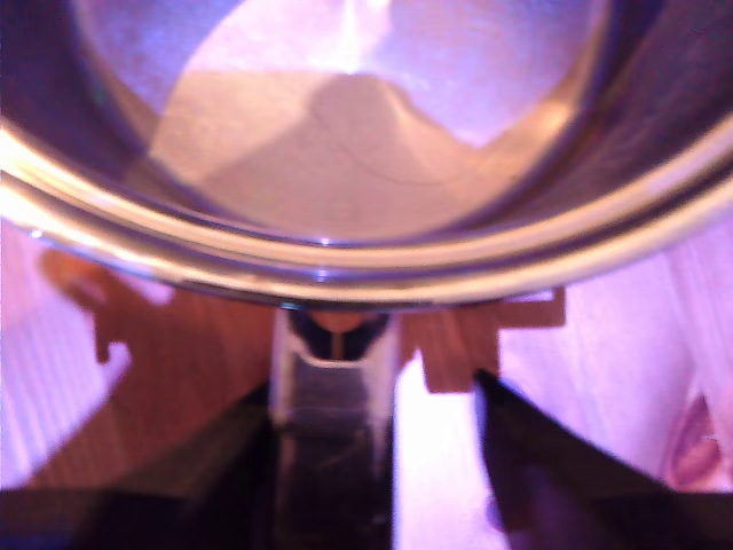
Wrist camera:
1. Depth of the surface at <640, 449> from the viewer? In millimeters, please. Roughly is fine.
220 mm
2. Depth of the surface at <638, 361> from the viewer? In millimeters, please. Roughly is fine.
220 mm
3. Depth of the surface at <499, 416> from the viewer? In millimeters, please. Roughly is fine.
108 mm
4. Depth of the surface at <682, 484> from the viewer? In millimeters, please. Roughly is fine.
221 mm
5. Depth of the surface at <685, 402> from the viewer? In millimeters, please. Roughly is fine.
221 mm
6. Depth of the surface at <100, 446> from the viewer? In millimeters, please. Roughly is fine.
199 mm
7. Need depth of the surface at <692, 244> from the camera. In millimeters, please. Roughly is fine.
221 mm
